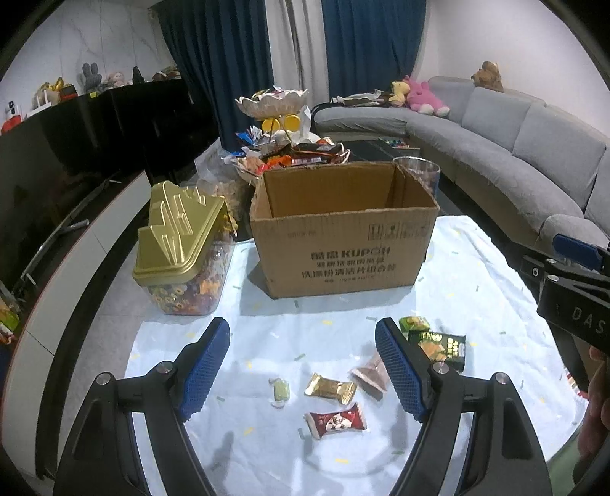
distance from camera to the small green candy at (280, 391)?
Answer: 24.7 cm
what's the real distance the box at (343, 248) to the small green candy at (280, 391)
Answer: 19.2 cm
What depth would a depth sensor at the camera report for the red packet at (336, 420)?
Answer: 20.7 cm
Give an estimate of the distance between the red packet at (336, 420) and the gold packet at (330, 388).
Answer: 4.3 cm
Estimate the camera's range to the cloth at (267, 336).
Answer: 31.4 cm
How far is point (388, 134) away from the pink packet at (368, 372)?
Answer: 191.5 cm
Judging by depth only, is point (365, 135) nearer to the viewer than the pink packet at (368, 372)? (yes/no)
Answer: no
